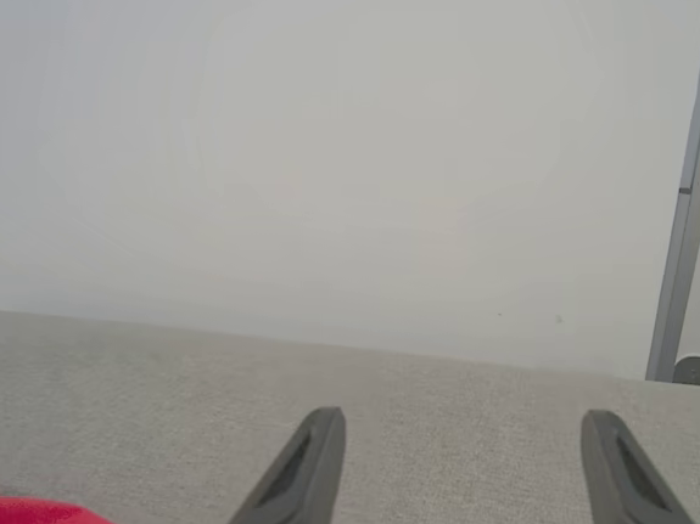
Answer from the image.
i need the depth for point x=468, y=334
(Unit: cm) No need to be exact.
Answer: 67 cm, roughly.
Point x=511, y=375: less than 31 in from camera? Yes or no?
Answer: Yes
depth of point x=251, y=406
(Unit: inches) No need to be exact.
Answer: 16 in or so.
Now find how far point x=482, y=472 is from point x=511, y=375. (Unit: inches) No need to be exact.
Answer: I'd say 4 in.
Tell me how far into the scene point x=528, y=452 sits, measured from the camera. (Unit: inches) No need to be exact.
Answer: Its depth is about 13 in.
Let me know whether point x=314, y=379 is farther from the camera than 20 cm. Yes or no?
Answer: Yes
